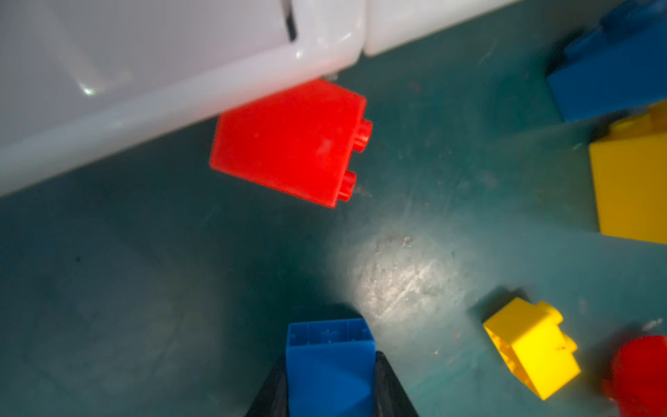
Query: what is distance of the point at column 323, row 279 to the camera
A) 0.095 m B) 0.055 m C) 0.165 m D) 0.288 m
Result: A
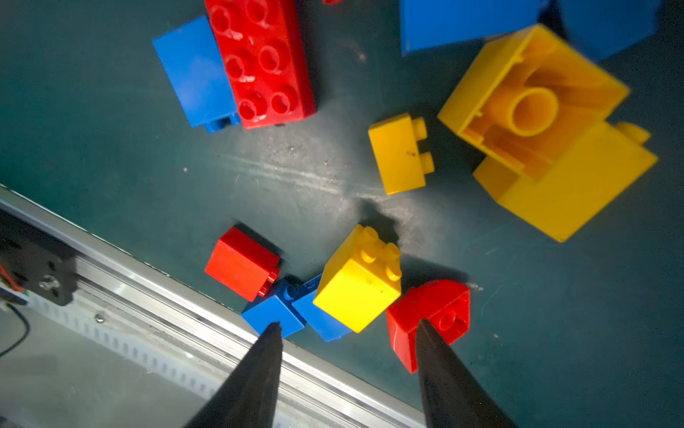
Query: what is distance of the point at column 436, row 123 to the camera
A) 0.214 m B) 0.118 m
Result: B
